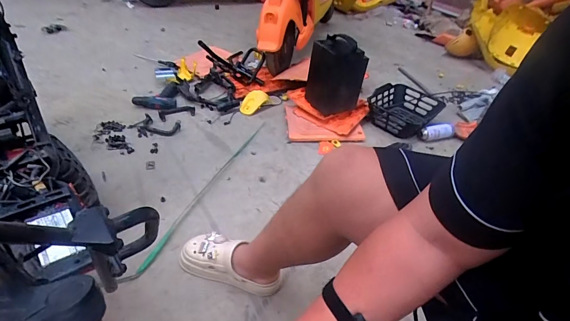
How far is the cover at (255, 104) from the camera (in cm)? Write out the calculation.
Edge pixels: (241, 113), (264, 92)
Real size: about 14.5 cm
Apparent size = sqrt((264 - 241)^2 + (113 - 92)^2) = 31 px
Focal length: about 330 px
Distance from the camera = focal length * real size / apparent size = 330 * 14.5 / 31 = 154.4 cm
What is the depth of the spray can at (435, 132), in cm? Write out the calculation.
Edge pixels: (419, 134), (454, 129)
Real size: about 15.5 cm
Apparent size = sqrt((454 - 419)^2 + (134 - 129)^2) = 35 px
Distance from the camera = focal length * real size / apparent size = 330 * 15.5 / 35 = 146.1 cm
